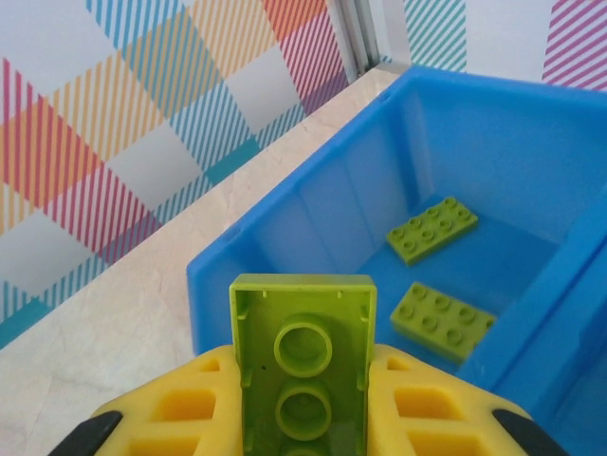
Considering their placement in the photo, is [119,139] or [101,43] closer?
[101,43]

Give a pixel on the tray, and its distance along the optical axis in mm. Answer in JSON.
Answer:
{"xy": [204, 275], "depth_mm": 207}

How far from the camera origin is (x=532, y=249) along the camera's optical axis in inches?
10.09

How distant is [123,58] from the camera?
1.279 feet

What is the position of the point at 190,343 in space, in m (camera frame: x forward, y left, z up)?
(0.315, 0.092, -0.097)

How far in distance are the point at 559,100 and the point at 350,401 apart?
0.20 metres

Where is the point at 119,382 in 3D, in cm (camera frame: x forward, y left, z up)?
(31.5, 15.3, -13.0)

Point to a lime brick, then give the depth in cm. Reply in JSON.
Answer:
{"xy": [303, 352], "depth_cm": 8.2}

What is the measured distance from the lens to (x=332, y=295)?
8.0 centimetres

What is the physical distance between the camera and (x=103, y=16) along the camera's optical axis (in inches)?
14.32

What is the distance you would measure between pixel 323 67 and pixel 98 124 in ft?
1.02

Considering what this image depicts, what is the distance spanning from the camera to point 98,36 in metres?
0.37

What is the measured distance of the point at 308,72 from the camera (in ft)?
1.73

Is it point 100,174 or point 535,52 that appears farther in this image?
point 100,174

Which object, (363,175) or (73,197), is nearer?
(363,175)

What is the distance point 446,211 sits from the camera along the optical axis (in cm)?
29.2

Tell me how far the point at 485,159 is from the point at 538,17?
0.19 meters

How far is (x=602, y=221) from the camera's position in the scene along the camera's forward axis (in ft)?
0.46

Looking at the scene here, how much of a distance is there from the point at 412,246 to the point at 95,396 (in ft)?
0.96
